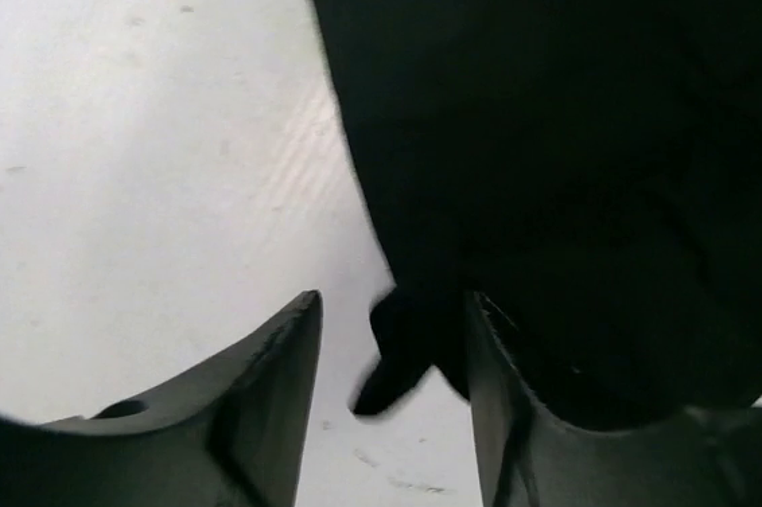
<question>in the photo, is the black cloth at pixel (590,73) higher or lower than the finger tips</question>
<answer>In the photo, the black cloth at pixel (590,73) appears higher than the finger tips.</answer>
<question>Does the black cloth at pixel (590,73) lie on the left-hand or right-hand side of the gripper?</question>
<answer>Should be right.</answer>
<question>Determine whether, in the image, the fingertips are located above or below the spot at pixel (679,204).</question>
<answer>In the image, the fingertips are below the spot at pixel (679,204).</answer>
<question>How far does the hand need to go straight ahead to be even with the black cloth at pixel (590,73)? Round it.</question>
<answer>About 0.05 metres, forward only.</answer>
